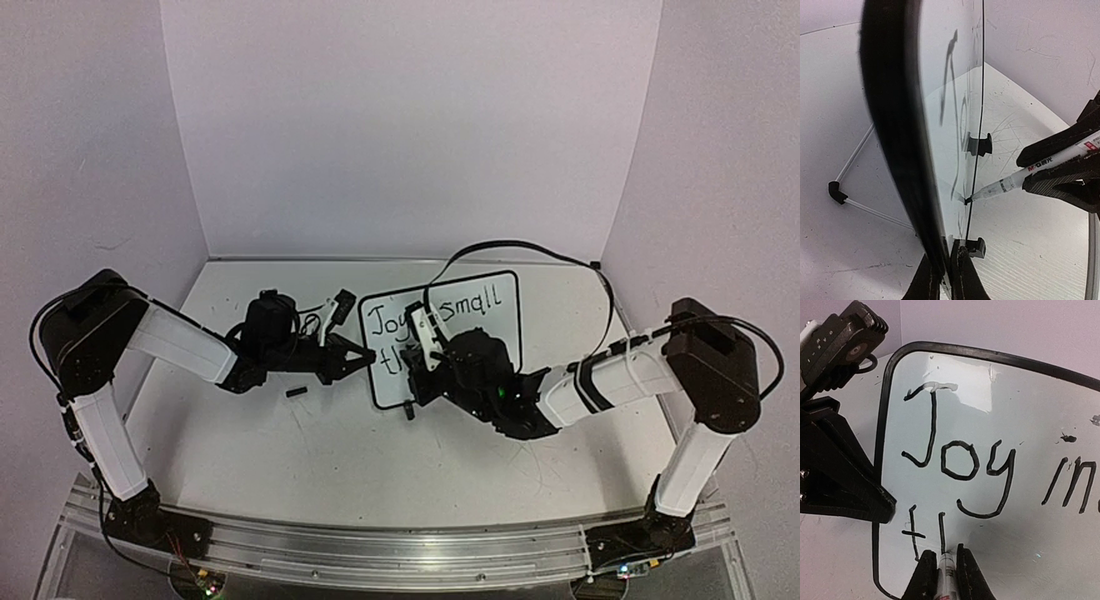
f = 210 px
The side-to-side move that centers the gripper on the marker @ (1066,153) is 64 mm to the right.
Projected onto the approach axis, the distance from the fingertips to the marker @ (1066,153) comes to 29 mm.
Relative to where the jaws point in the wrist view, the marker @ (1066,153) is 39 mm up.
